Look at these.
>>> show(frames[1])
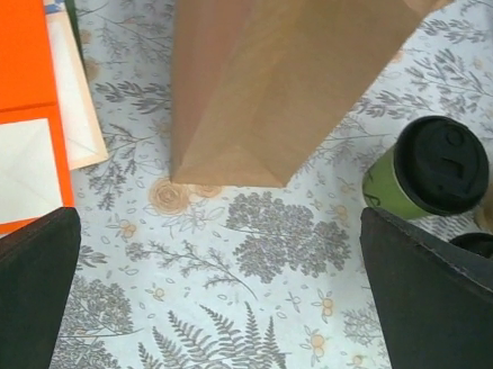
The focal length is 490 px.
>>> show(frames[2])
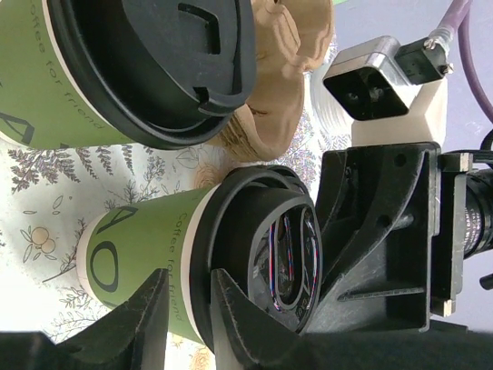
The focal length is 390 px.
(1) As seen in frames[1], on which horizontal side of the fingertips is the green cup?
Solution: right
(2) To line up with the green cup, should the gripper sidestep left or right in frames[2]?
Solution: left
